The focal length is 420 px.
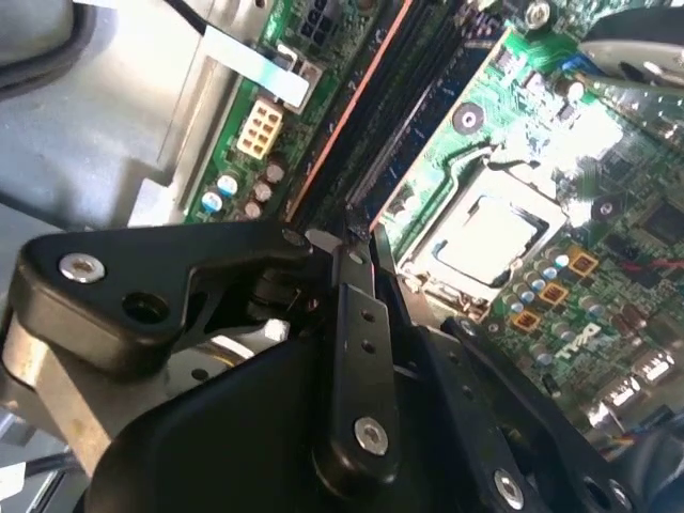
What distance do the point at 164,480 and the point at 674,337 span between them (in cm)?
25.0

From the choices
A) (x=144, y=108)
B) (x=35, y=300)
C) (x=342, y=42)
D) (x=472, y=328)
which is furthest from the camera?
(x=144, y=108)

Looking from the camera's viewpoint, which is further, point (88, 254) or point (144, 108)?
point (144, 108)

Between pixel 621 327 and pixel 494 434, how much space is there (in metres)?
0.183

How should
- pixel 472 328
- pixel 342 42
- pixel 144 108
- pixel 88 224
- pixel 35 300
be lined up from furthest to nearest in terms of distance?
pixel 88 224 > pixel 144 108 > pixel 342 42 > pixel 472 328 > pixel 35 300

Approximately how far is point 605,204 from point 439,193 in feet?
0.240

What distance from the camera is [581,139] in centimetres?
16.6

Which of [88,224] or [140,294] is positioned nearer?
[140,294]

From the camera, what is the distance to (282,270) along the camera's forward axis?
10.4 cm

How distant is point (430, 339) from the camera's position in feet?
0.314

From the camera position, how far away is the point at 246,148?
15.4 centimetres

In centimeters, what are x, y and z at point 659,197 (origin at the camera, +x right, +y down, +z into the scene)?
(13.7, -2.5, 17.9)

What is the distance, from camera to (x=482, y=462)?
66 mm

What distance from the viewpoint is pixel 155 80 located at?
0.554ft

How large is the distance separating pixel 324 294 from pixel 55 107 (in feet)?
0.493

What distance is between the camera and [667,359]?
0.217m

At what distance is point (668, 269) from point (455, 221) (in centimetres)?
11.1

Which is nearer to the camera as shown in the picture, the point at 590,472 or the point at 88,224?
the point at 590,472

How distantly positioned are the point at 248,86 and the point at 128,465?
135mm

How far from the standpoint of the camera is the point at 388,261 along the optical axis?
0.141 metres

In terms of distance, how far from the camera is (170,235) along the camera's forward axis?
3.46 inches

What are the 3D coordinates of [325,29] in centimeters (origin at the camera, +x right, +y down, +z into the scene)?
(-0.5, -7.5, 13.9)

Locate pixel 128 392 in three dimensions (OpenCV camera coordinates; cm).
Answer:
(-3.3, 2.1, 6.6)
